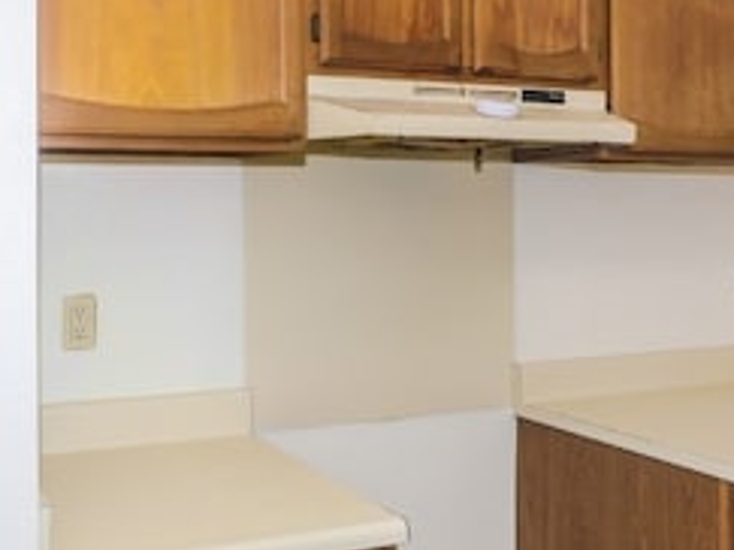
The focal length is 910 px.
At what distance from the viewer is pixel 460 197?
229 centimetres

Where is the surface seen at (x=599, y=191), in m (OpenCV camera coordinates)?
(0.59, -0.23, 2.53)

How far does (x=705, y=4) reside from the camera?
2.24m

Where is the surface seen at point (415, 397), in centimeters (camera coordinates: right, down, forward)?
(10, 28, 226)

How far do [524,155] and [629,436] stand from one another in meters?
0.68

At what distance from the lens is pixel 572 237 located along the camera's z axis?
2500 millimetres

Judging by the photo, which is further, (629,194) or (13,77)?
(629,194)

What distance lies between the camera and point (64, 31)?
4.63 feet

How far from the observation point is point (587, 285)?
2535 mm

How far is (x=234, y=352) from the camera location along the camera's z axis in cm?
203

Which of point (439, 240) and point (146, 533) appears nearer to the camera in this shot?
point (146, 533)

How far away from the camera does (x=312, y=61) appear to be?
1665mm

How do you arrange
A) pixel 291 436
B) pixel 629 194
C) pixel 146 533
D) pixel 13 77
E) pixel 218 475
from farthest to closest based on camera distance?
pixel 629 194 > pixel 291 436 > pixel 218 475 > pixel 146 533 > pixel 13 77

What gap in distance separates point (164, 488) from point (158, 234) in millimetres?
545

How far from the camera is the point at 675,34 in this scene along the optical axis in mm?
2184

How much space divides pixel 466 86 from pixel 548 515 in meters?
1.11

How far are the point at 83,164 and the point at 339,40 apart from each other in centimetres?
59

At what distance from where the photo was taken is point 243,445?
195cm

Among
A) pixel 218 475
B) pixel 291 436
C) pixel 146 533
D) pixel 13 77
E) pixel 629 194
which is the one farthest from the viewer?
pixel 629 194

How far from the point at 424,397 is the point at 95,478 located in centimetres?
87

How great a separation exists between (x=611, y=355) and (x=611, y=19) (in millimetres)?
920

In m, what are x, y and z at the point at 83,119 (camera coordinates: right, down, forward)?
(-0.47, -0.26, 1.44)

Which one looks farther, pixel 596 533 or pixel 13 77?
pixel 596 533
